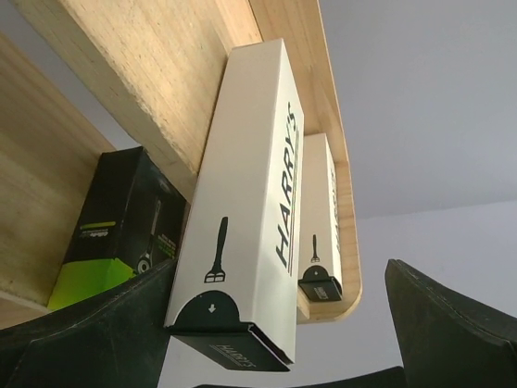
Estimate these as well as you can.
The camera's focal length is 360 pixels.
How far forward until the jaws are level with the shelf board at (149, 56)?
About 5 cm

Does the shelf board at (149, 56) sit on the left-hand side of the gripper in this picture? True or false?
True

